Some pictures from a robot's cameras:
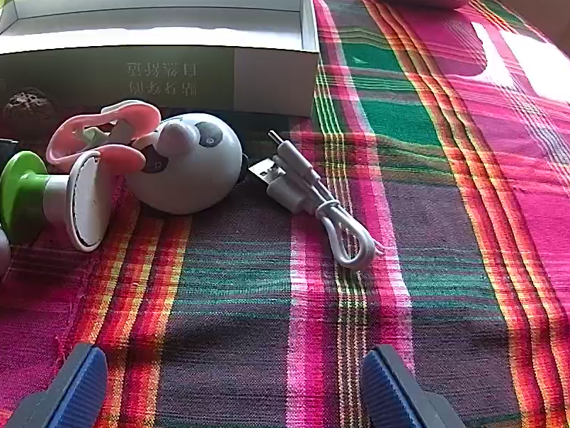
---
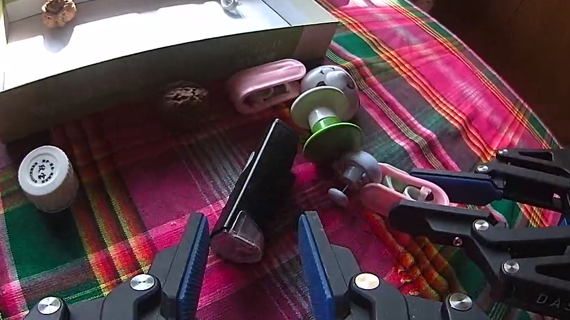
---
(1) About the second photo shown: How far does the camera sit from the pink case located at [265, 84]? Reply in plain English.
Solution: 7.0 inches or so.
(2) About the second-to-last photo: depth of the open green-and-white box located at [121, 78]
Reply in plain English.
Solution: It's roughly 7.7 inches from the lens.
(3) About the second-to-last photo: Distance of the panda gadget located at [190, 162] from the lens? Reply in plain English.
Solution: 6.2 inches or so.
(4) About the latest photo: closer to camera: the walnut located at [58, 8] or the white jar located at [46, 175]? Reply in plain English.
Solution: The white jar is nearer the lens.
